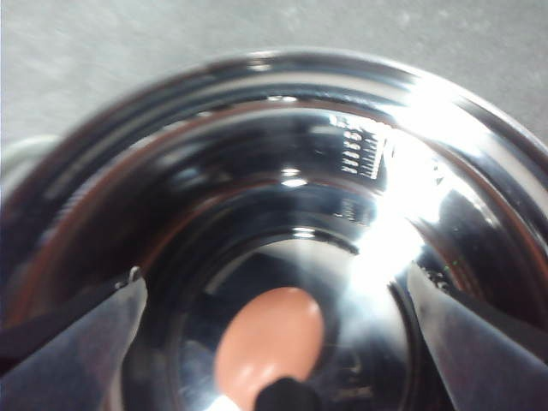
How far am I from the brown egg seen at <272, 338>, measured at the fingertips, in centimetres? 4.9 centimetres
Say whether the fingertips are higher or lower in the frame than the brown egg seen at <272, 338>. higher
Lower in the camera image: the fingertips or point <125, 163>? the fingertips
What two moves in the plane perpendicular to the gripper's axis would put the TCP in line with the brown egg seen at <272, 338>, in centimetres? left by 0.3 centimetres, then down by 4.4 centimetres
